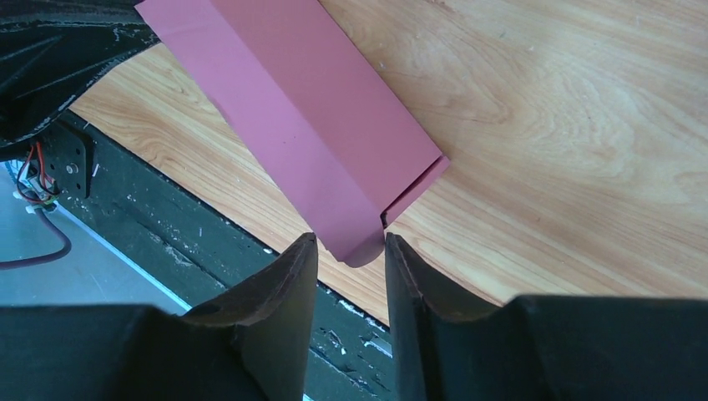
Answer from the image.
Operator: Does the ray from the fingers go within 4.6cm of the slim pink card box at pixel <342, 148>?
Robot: yes
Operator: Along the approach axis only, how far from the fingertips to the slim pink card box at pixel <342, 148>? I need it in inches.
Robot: About 0.9in along the axis.
